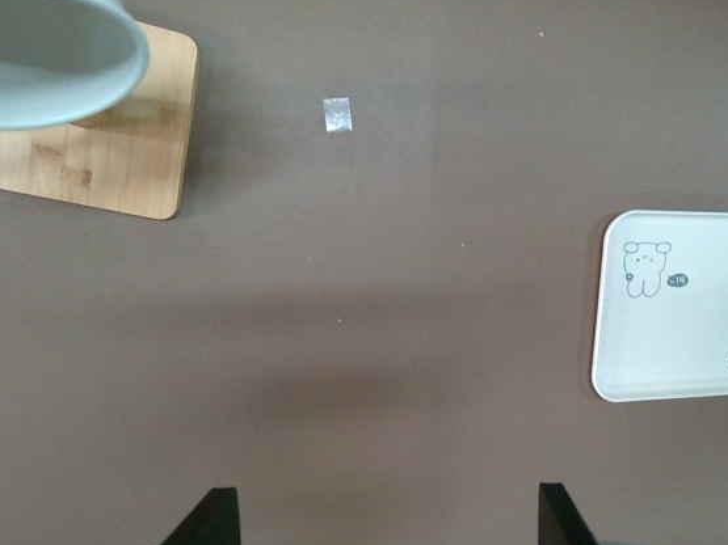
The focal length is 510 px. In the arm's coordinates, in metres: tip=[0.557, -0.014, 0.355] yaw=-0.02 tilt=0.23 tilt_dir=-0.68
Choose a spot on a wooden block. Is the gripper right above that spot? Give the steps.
Wooden block: pixel (118, 160)
Where the gripper would land: (347, 288)
Offset right in the image ≈ -0.190 m
Offset up in the image ≈ 0.125 m
Image right, in the arm's axes = (cos(yaw), sin(yaw)) = (cos(-0.02), sin(-0.02)) = (1.000, -0.020)
Image up, in the arm's axes = (-sin(yaw), cos(yaw)) = (0.020, 1.000)
Move = offset right · image right + offset up · image up = -0.190 · (1.000, -0.020) + 0.125 · (0.020, 1.000) = (-0.188, 0.129) m
New position = tip + move = (0.557, -0.014) + (-0.188, 0.129) = (0.369, 0.115) m
Length of the move = √((-0.188)² + 0.129²) = 0.228 m
Lined up (within 0.02 m)? 0.228 ≥ 0.02, so no
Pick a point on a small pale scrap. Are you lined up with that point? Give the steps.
Small pale scrap: pixel (336, 108)
Where the gripper would land: (347, 288)
Offset right in the image ≈ 0.000 m
Offset up in the image ≈ 0.170 m
Image right, in the arm's axes = (cos(yaw), sin(yaw)) = (cos(-0.02), sin(-0.02)) = (1.000, -0.020)
Image up, in the arm's axes = (-sin(yaw), cos(yaw)) = (0.020, 1.000)
Move = offset right · image right + offset up · image up = 0.000 · (1.000, -0.020) + 0.170 · (0.020, 1.000) = (0.003, 0.170) m
New position = tip + move = (0.557, -0.014) + (0.003, 0.170) = (0.560, 0.156) m
Length of the move = √(0.003² + 0.170²) = 0.170 m
Lined up (within 0.02 m)? 0.170 ≥ 0.02, so no
